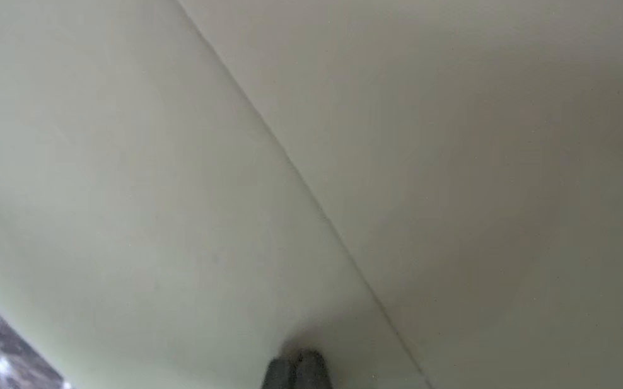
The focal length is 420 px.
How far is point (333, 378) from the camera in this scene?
100 mm

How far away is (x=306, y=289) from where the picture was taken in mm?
93

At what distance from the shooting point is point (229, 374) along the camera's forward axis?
0.354 feet

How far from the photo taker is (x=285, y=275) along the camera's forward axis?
3.64 inches

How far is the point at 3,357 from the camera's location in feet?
0.444
